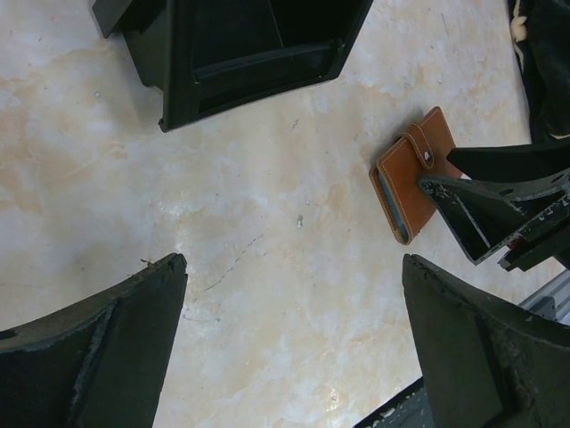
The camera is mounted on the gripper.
> Is the card holder at (408,174) located more distant from the camera compared to point (12,251)?
yes
> Of the two, point (22,22) and point (490,214), which is closest to the camera?
Point (22,22), by the look of it.
> please estimate depth for point (305,65)
Report lengths in mm. No need to be exact.
The camera is 211 millimeters from point (305,65).
> What depth does the camera see point (361,398) at, in mm? No need to be exact.
I'd estimate 299 millimeters.
> Depth estimate for point (25,327), please. Report lengths in mm. No need to be exact.
83 millimeters, roughly.
> How far back from the lens is point (66,401), in mm? No need to be exact.
It's roughly 72 millimeters from the lens.
> So how far is point (305,65) from point (12,251), in mm? No need to be exact.
The distance is about 166 millimeters.
